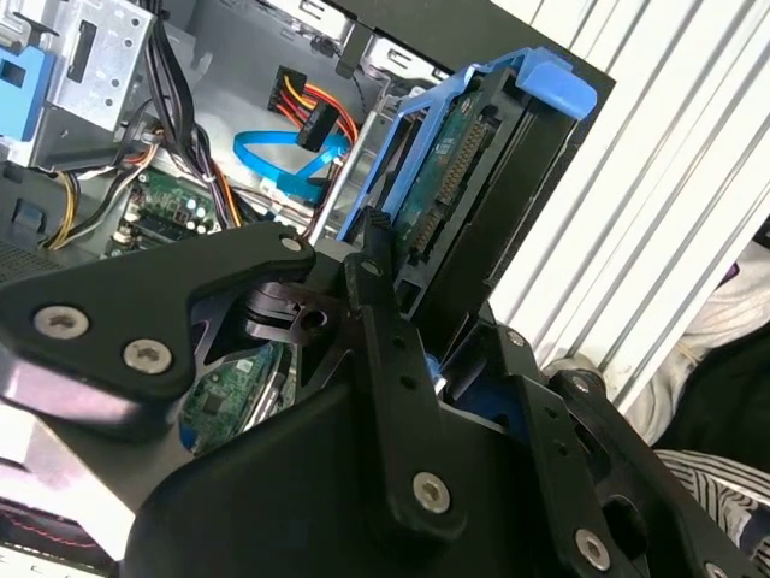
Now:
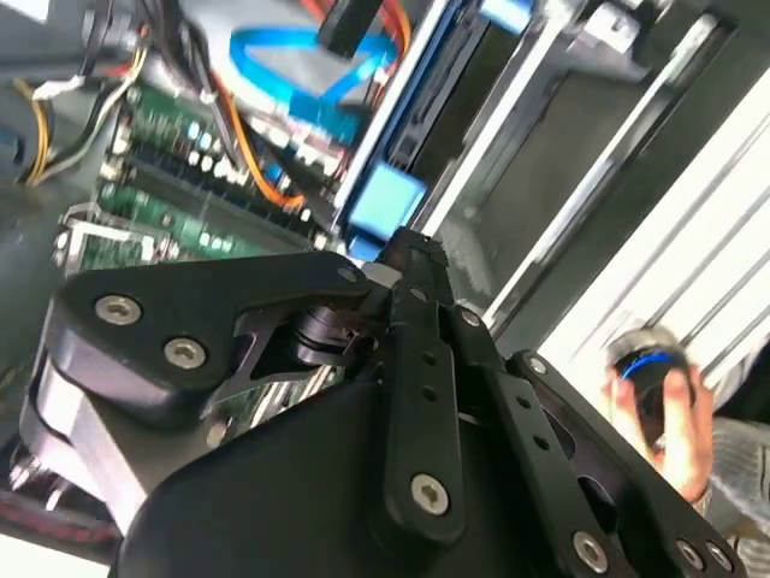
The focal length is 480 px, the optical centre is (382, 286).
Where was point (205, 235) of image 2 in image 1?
hidden
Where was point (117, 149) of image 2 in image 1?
[127, 220]
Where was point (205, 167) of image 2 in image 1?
[200, 231]
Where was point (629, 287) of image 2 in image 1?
[549, 321]
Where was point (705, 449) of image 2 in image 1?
hidden
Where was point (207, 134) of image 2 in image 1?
[202, 206]
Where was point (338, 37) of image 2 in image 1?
[311, 137]
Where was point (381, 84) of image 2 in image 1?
[339, 165]
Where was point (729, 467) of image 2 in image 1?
hidden
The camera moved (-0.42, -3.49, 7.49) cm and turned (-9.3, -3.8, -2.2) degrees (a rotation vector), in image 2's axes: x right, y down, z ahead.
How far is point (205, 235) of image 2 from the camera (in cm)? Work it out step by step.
In image 1: hidden, so can't triangulate
Depth by eye ≈ 34.7 cm
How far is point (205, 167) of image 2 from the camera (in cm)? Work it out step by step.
In image 1: (200, 231)
Lens distortion: small
Corrected for the turn = (200, 231) rotated by (9.3, 3.8, 2.2) degrees = (234, 146)
Parallax in x = 234 - 205 = 29 px
Pixels from centre = 234 - 382 = -148 px
Depth = (focal length × move right - pixels from centre × move ahead) / parallax = (480 × (-0.42) - (-148) × 7.49) / 29 = (-201.6 - (-1108.52)) / 29 = 906.92 / 29 = 31.3 cm
